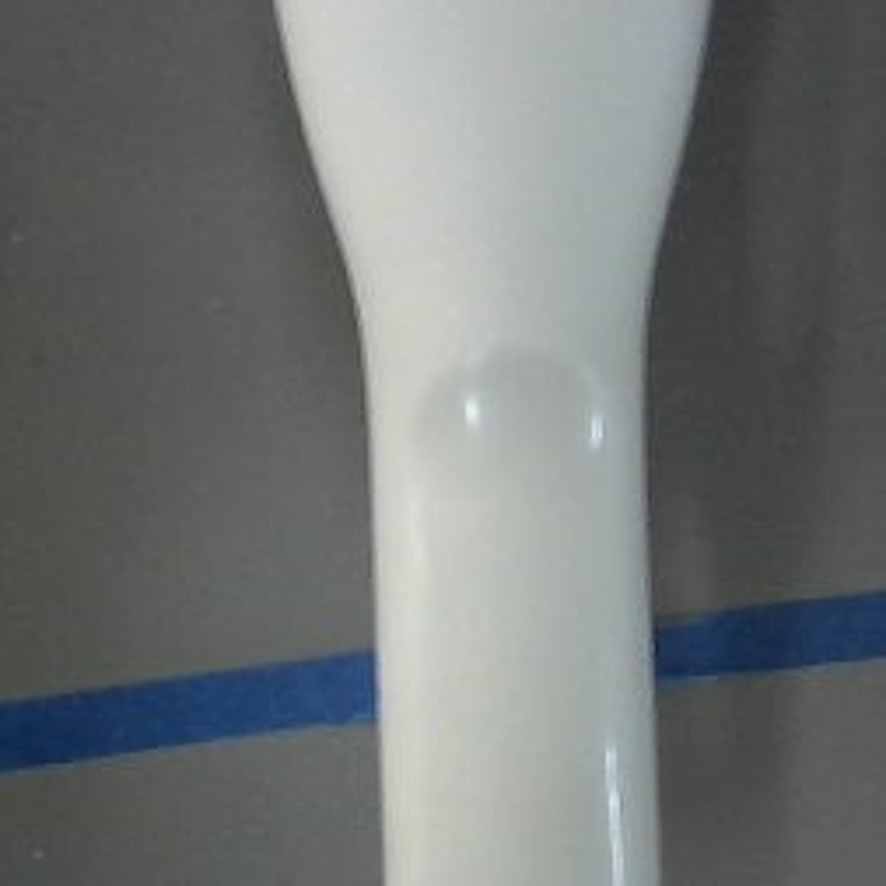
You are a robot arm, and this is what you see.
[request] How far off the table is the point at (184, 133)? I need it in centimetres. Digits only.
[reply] 0.0
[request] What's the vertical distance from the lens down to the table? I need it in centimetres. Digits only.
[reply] 19.6
